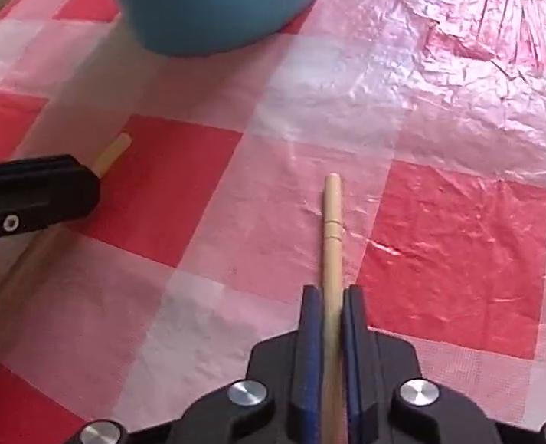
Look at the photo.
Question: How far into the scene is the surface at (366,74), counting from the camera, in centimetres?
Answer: 17.5

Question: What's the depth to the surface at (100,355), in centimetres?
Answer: 14.1

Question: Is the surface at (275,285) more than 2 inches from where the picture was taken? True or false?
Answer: true

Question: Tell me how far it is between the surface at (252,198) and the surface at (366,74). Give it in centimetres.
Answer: 6.7

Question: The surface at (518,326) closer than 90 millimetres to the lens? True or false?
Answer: false

